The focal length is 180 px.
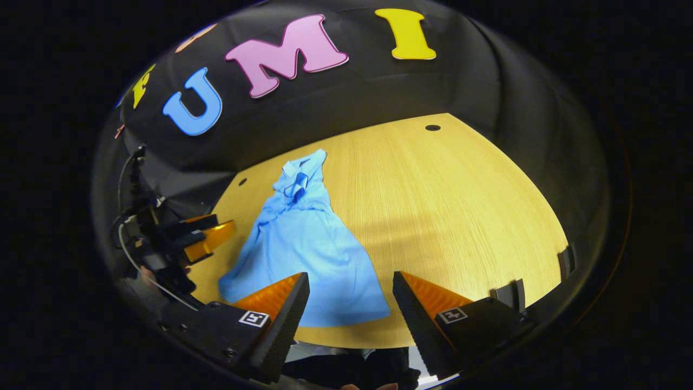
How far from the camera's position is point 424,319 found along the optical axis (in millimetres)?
68

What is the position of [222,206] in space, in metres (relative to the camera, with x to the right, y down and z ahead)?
(-0.533, 0.034, 0.603)

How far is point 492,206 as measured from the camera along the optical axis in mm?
239

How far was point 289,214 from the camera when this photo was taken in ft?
1.304

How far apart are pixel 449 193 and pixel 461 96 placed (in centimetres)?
55.2

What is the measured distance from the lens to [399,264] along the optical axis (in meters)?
0.239

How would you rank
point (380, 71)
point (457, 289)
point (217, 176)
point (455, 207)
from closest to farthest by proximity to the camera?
point (457, 289), point (455, 207), point (380, 71), point (217, 176)

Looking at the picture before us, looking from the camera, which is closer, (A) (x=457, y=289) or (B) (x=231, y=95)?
(A) (x=457, y=289)

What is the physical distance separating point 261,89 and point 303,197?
0.470 m

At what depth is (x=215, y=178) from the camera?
2.360 feet

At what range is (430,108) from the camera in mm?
543

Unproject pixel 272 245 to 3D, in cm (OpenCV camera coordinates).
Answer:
(-16.4, 11.3, 34.4)

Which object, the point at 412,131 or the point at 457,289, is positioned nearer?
the point at 457,289

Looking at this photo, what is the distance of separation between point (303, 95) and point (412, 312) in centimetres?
66.7

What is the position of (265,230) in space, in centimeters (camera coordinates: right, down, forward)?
(-19.9, 8.5, 38.3)

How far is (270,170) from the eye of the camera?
24.72 inches

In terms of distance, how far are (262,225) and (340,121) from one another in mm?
498

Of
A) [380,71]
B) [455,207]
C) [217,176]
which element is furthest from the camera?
[217,176]

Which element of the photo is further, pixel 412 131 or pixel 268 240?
pixel 412 131

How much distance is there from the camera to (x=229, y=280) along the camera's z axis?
29.7 centimetres

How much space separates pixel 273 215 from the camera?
40.6cm

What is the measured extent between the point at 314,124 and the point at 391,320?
2.270 feet

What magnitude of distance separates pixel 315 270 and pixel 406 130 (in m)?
0.551
